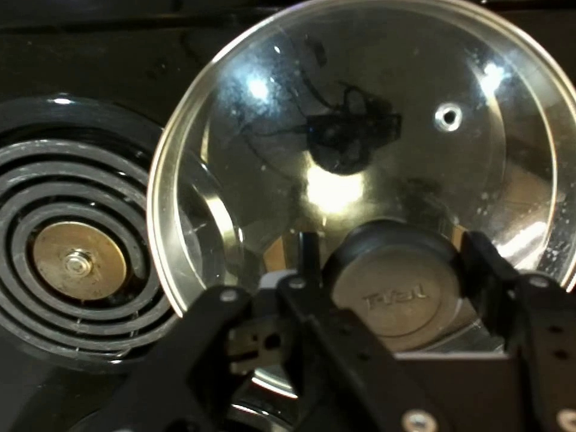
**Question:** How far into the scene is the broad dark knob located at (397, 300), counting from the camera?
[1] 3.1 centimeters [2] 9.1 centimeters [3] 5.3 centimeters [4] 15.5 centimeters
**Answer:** [4]

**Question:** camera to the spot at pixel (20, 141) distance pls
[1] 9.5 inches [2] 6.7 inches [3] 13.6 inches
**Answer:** [1]

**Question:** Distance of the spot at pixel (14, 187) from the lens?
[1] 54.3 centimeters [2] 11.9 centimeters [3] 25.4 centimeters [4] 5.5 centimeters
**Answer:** [3]

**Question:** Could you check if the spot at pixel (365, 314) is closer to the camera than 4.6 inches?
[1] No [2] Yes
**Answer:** [1]

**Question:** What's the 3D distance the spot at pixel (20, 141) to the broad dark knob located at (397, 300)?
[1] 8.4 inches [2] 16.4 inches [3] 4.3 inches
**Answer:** [1]

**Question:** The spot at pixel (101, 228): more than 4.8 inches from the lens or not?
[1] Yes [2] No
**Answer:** [1]

